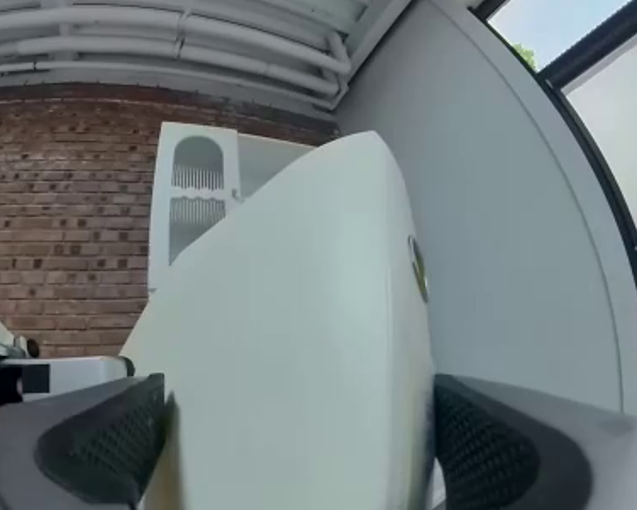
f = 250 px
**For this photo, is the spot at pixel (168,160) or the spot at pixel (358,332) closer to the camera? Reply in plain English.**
The spot at pixel (358,332) is closer to the camera.

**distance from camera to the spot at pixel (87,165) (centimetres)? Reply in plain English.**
Roughly 90 centimeters from the viewpoint.

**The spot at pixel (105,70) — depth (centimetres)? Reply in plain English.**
Maybe 98 centimeters.

